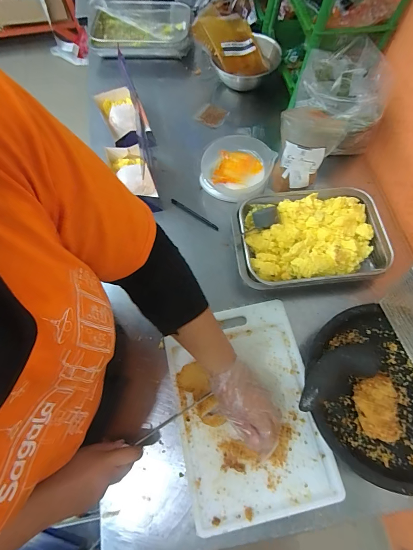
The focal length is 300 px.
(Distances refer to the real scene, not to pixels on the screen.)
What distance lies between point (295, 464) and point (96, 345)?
1.314 feet

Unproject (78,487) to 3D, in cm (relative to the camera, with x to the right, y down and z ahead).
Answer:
(-17.3, 28.8, 40.6)

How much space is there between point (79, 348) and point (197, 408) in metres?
0.301

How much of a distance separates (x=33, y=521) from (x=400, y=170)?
3.021ft

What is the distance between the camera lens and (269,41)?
2.627 feet

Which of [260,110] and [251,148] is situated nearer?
[251,148]

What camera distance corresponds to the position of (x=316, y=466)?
492mm

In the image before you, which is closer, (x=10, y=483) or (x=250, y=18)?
(x=10, y=483)

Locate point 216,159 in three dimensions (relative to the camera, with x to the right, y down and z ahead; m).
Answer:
(0.023, -0.270, 0.704)

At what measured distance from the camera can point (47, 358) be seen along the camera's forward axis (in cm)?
25.5

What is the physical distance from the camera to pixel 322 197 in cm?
65.8

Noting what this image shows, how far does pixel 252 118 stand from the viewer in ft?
2.866

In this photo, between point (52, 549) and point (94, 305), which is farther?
point (52, 549)

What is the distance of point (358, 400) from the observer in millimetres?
490

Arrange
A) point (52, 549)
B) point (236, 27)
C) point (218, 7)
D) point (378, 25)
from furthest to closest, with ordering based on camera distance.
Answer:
point (218, 7) > point (236, 27) > point (378, 25) > point (52, 549)

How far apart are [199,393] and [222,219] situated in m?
0.373

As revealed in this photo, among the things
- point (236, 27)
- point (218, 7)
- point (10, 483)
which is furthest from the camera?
point (218, 7)

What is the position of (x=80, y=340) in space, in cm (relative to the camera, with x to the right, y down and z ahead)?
(-11.7, 6.1, 28.0)

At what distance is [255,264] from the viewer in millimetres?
600

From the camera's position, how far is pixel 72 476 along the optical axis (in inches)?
16.04

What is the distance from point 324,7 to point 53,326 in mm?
832

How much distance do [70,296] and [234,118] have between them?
802mm

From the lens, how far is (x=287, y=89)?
2.582ft
